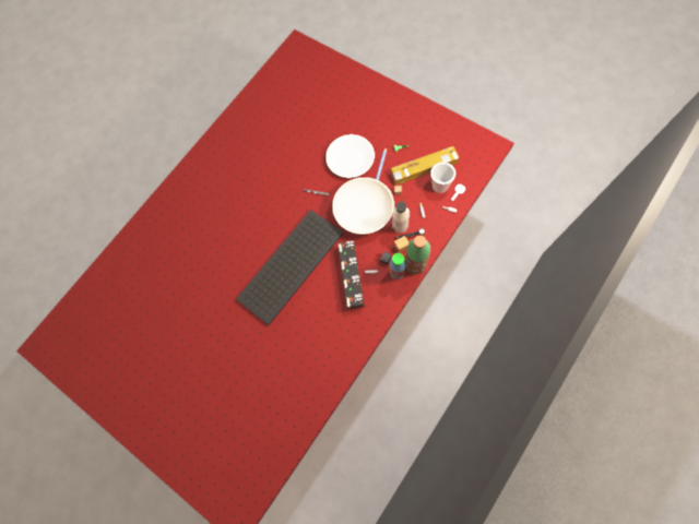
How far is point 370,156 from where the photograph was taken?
1492 millimetres

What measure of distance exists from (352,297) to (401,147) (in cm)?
52.1

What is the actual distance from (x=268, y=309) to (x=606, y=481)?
4.638 ft

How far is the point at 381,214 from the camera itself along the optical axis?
1438 millimetres

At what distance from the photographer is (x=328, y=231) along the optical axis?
1.427 meters

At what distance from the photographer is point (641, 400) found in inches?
70.94

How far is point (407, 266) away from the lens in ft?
4.458

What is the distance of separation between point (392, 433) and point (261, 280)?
876 mm

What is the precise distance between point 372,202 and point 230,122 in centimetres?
57.7

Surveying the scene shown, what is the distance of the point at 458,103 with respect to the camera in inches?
89.46

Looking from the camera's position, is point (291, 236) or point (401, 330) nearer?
point (291, 236)

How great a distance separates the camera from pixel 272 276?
1401 mm

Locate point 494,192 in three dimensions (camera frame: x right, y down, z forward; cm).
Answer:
(65.5, -31.4, 211.4)

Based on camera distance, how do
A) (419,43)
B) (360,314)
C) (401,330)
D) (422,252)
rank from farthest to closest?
(419,43)
(401,330)
(360,314)
(422,252)

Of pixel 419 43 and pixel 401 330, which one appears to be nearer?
pixel 401 330

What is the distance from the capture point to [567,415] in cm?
180.7

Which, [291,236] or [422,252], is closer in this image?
[422,252]

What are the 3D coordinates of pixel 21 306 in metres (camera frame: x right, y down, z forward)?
(-1.500, 0.202, 2.136)

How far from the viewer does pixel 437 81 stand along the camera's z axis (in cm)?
232.0

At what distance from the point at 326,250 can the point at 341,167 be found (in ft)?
0.948

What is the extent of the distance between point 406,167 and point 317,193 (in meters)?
0.293

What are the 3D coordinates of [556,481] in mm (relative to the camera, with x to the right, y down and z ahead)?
(771, 820, 1741)

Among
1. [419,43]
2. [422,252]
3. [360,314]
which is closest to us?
[422,252]
